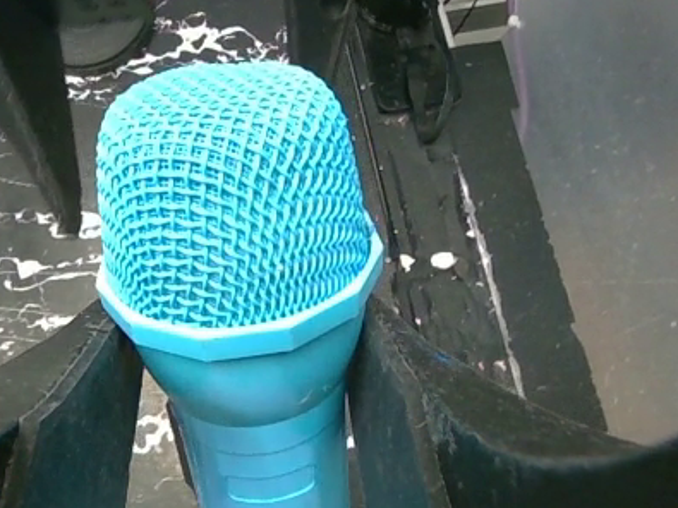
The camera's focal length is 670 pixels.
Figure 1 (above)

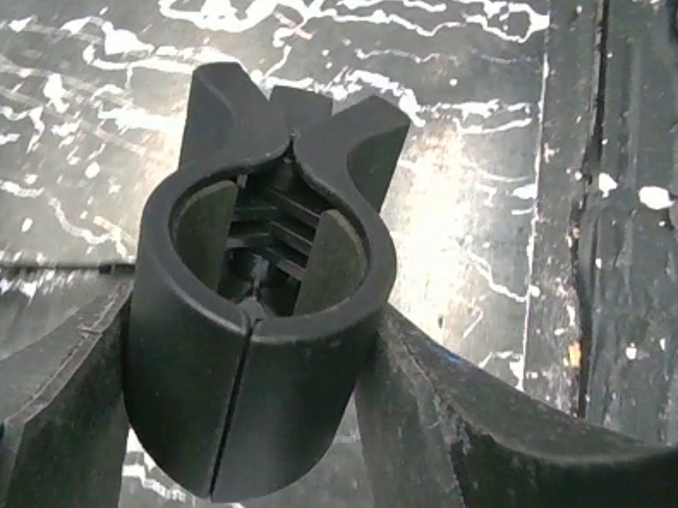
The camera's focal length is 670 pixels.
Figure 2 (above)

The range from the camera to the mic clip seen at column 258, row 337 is 9.9 centimetres.
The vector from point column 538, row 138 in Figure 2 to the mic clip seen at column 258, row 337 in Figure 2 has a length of 34.5 centimetres.
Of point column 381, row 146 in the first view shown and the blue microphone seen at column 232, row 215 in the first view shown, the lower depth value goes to the blue microphone seen at column 232, row 215 in the first view shown.
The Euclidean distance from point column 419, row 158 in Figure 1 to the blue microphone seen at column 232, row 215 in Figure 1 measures 47.6 centimetres.
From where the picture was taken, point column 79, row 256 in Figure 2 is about 36.9 centimetres away.
